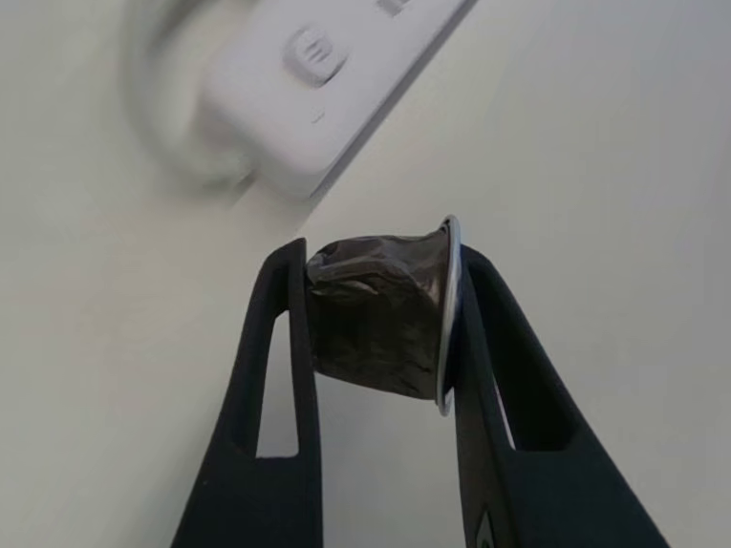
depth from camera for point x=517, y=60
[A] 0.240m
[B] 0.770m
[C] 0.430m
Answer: [A] 0.240m
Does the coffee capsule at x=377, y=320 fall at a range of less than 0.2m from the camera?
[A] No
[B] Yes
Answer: [B] Yes
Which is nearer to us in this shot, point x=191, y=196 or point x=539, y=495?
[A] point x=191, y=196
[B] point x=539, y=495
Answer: [B] point x=539, y=495
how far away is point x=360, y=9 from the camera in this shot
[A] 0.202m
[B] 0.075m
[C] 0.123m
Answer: [A] 0.202m
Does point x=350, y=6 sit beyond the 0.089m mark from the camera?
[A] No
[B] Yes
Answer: [B] Yes
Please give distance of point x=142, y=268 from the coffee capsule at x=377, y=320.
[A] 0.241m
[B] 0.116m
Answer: [B] 0.116m
